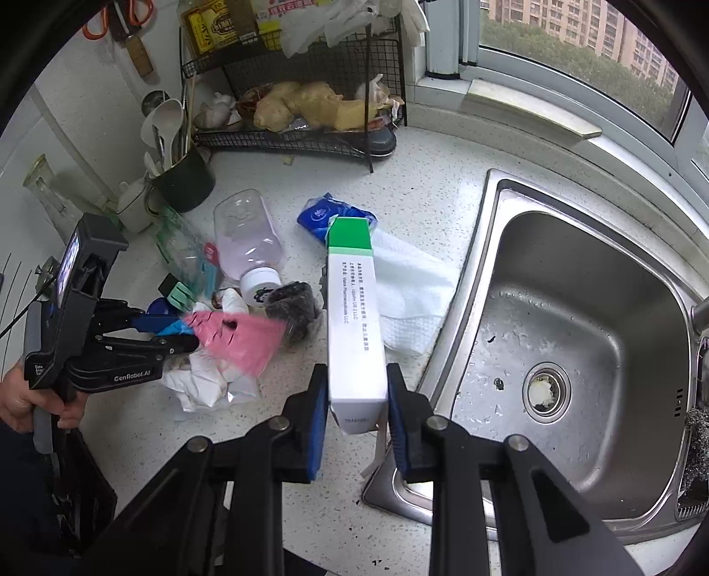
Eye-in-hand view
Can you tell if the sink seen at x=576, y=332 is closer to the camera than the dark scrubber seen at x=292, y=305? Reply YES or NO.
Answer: NO
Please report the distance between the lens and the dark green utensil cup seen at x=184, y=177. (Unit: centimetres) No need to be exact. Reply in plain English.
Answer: The dark green utensil cup seen at x=184, y=177 appears at a camera distance of 30 centimetres.
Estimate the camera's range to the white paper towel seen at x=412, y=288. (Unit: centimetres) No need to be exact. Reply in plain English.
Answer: Relative to the camera, the white paper towel seen at x=412, y=288 sits at a depth of 24 centimetres.
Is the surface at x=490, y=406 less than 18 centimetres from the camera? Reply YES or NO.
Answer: NO
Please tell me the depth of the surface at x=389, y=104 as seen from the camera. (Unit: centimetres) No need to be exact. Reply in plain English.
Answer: The camera sees the surface at x=389, y=104 at a depth of 30 centimetres.
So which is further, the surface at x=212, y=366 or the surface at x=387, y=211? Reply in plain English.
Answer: Between the surface at x=212, y=366 and the surface at x=387, y=211, the greater distance from the camera belongs to the surface at x=387, y=211.
